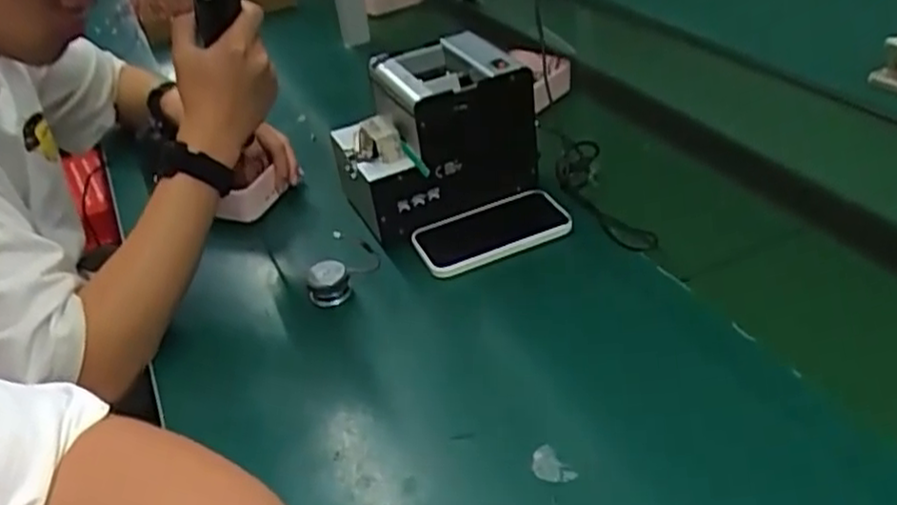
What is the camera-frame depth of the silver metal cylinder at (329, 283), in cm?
68.6
